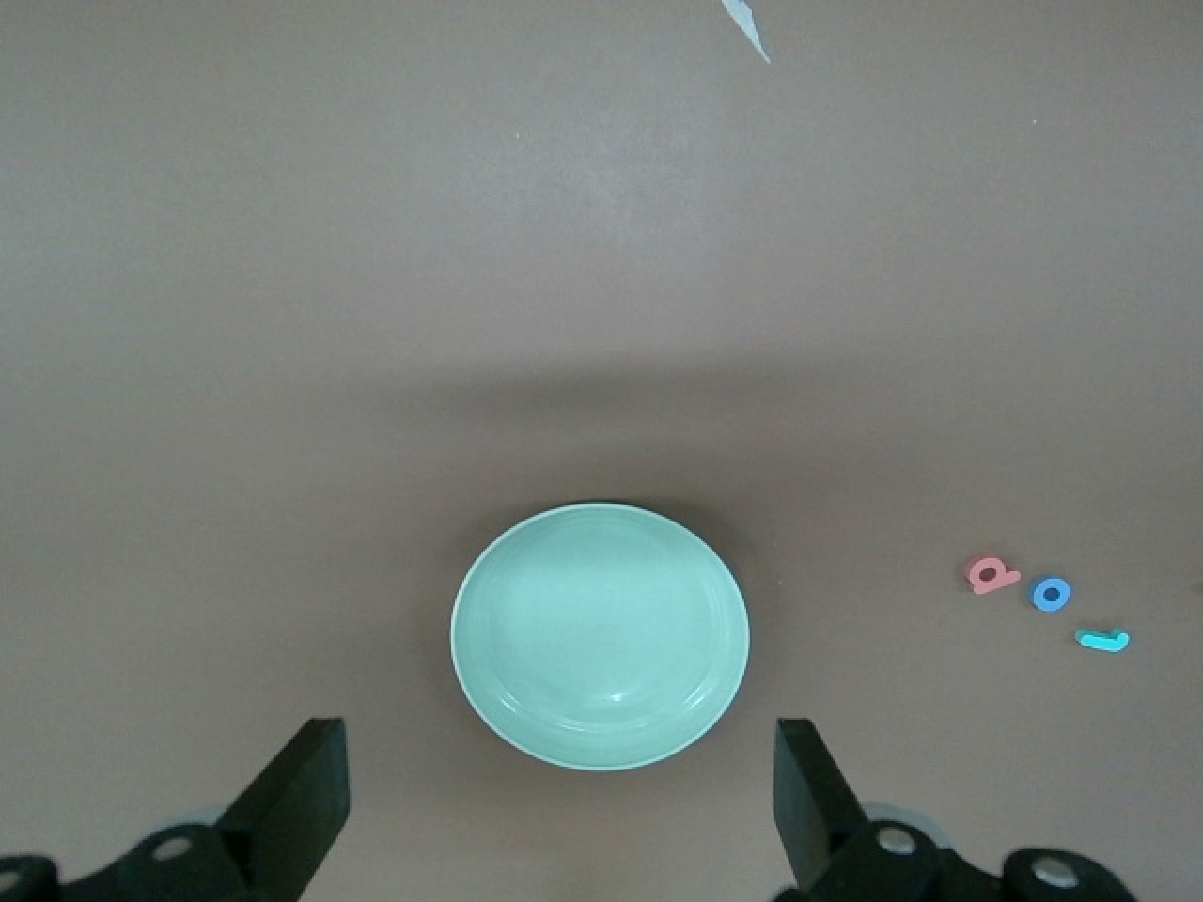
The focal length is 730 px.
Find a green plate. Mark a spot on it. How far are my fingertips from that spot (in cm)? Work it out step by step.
Where the fingertips would meet: pixel (561, 734), depth: about 16.4 cm
Green plate: pixel (598, 621), depth: about 50.3 cm
Forward = object depth - fingertip depth = 50.3 - 16.4 = 33.9 cm
Right of the fingertips: about 0.4 cm
Down from the fingertips: about 4.9 cm
Straight-line distance = sqrt(forward^2 + right^2 + down^2) = sqrt(33.9^2 + 0.4^2 + 4.9^2) = 34.3 cm
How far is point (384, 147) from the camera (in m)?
0.43
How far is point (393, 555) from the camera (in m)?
0.50
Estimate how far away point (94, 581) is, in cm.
50.2
